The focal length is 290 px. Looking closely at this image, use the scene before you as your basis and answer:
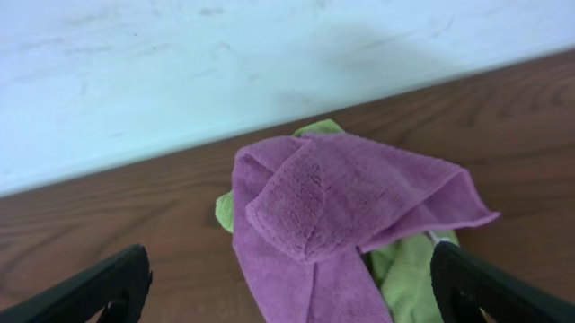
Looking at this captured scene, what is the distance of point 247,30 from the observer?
0.268 meters

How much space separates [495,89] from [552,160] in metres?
0.093

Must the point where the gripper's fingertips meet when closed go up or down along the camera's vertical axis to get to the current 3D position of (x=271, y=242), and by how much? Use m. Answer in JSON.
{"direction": "down", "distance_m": 0.028}

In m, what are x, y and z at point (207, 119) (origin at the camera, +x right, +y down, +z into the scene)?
(-0.092, -0.048, 0.348)

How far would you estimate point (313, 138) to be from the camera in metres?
0.260

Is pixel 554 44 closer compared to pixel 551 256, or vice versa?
pixel 551 256

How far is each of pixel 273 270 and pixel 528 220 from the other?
217 millimetres

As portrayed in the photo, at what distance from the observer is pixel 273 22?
0.873ft

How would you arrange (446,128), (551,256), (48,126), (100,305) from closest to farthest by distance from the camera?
(100,305)
(551,256)
(446,128)
(48,126)

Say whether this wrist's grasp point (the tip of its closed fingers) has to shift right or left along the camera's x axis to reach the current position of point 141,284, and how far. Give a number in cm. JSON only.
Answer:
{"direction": "left", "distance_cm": 4.6}

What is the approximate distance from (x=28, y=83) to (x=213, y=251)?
24.0 cm

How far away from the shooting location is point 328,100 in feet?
1.143

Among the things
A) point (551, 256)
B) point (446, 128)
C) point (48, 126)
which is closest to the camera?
point (551, 256)

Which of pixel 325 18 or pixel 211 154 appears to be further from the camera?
pixel 211 154

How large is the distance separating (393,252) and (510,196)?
12.8cm

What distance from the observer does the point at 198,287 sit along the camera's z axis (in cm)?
27.0

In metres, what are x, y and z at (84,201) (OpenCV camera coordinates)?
(-0.239, 0.049, 0.345)

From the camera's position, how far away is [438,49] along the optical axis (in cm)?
31.8

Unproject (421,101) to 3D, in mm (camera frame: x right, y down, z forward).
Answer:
(151, -65, 320)

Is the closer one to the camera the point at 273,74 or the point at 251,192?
the point at 251,192

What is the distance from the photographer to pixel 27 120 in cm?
31.0

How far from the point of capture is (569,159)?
10.23 inches

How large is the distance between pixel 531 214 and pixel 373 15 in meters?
0.224

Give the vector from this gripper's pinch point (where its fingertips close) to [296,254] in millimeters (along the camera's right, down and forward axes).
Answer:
(8, 33, 116)

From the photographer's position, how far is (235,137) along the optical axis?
348 mm

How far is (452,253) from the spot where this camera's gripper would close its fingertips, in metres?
0.050

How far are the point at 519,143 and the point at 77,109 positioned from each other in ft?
1.474
